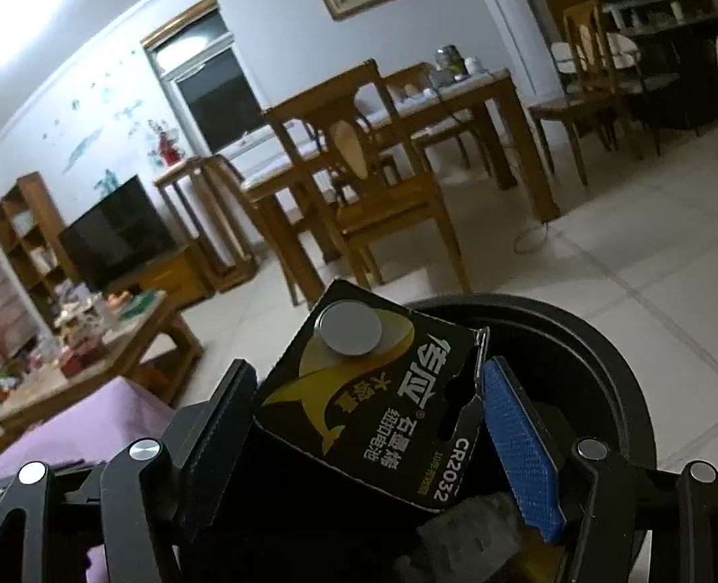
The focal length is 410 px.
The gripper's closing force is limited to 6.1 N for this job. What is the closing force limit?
The closing force limit is 6.1 N.
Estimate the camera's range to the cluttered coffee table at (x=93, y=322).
about 2.05 m
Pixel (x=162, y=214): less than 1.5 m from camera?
no
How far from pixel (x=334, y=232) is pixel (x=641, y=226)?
about 1.35 m
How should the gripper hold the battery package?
Gently by its sides, without crushing it
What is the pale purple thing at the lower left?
A piece of fabric or a cover
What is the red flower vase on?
The vase is on a tall wooden stand.
